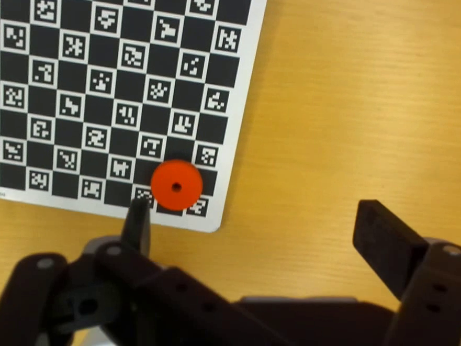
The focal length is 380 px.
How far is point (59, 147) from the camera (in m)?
0.278
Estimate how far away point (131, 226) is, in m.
0.131
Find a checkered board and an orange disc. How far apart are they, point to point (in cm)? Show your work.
Checkered board: at (41, 79), depth ~ 26.4 cm
Orange disc: at (176, 184), depth ~ 27.8 cm
Difference in the image plane ~ 11.8 cm
Depth difference = 27.8 - 26.4 = 1.4 cm
Straight-line distance = sqrt(difference in the image plane**2 + depth difference**2) = sqrt(11.8**2 + 1.4**2) = 11.9 cm
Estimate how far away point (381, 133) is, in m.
0.277
